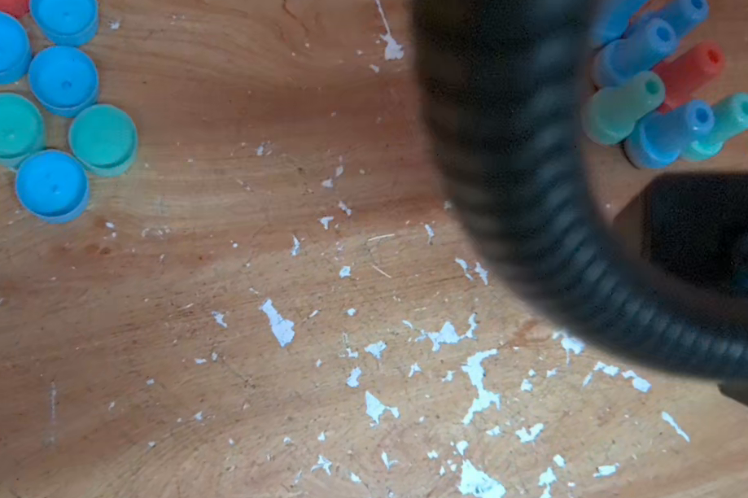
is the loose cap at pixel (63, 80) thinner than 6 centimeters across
yes
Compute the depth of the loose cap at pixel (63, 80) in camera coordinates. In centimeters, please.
around 22.5 centimeters
